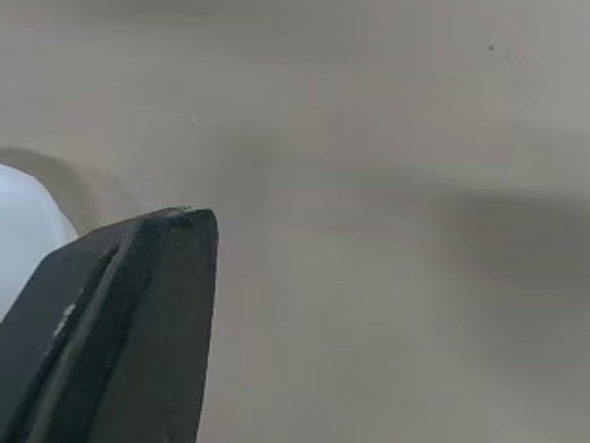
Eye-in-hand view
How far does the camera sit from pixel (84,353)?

65 mm

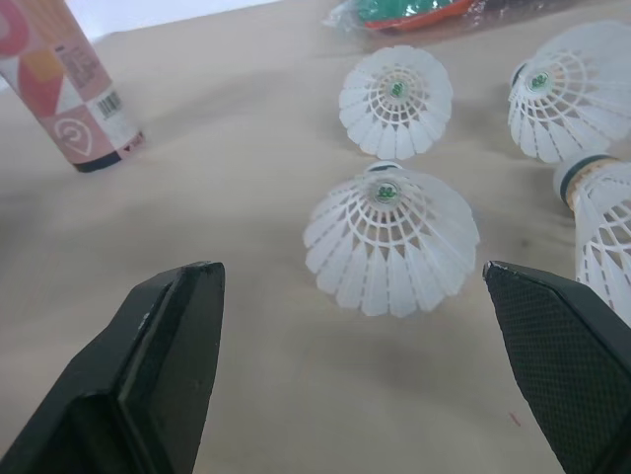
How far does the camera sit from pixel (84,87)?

285 mm

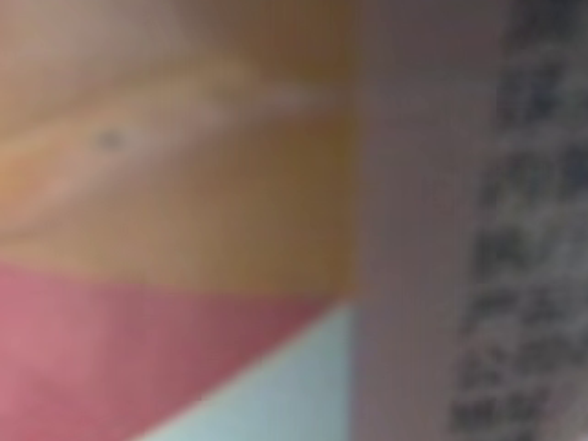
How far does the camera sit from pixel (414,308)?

45 mm

